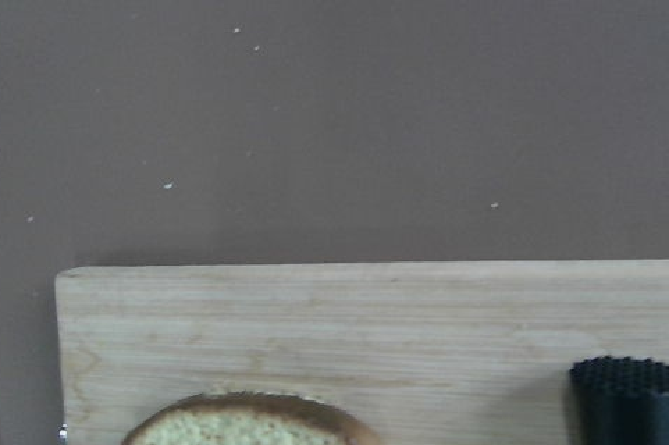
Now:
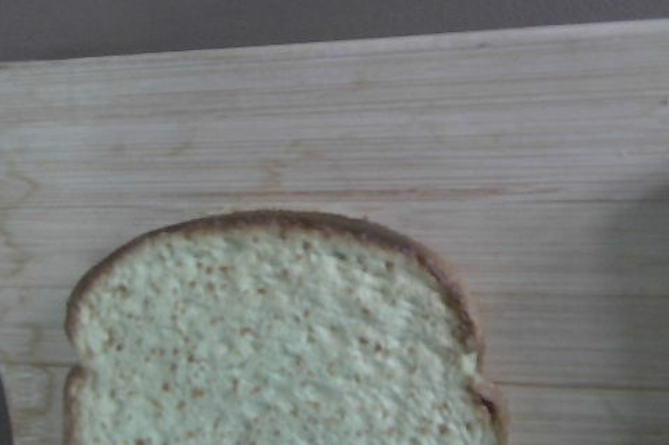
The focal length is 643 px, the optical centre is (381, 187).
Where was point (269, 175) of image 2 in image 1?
[253, 362]
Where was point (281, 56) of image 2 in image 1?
[261, 279]
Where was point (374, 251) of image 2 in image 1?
[316, 432]
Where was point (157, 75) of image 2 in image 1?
[178, 287]
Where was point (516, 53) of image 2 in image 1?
[419, 286]
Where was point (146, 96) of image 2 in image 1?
[171, 301]
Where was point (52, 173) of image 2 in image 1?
[108, 351]
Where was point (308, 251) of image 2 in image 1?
[273, 429]
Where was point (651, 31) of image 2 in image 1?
[510, 276]
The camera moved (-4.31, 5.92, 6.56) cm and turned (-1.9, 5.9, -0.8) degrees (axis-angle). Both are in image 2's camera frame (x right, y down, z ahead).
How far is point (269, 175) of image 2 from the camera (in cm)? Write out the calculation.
Same point in image 1: (253, 362)
Lens distortion: small
With the camera's turn undone = (253, 362) rotated by (1.9, -5.9, 0.8) degrees = (182, 341)
Shift in y = 341 − 175 = 166 px
Pixels from centre = 341 − 187 = 154 px
Depth = (focal length × move down − pixels from centre × move ahead) / shift = (643 × 5.92 − 154 × 6.56) / 166 = (3806.56 − 1010.24) / 166 = 2796.32 / 166 = 16.8 cm
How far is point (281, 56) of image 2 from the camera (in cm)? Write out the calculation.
Same point in image 1: (261, 279)
Lens distortion: small
With the camera's turn undone = (261, 279) rotated by (1.9, -5.9, 0.8) degrees = (190, 257)
Shift in y = 257 − 56 = 201 px
Pixels from centre = 257 − 187 = 70 px
Depth = (focal length × move down − pixels from centre × move ahead) / shift = (643 × 5.92 − 70 × 6.56) / 201 = (3806.56 − 459.2) / 201 = 3347.36 / 201 = 16.7 cm
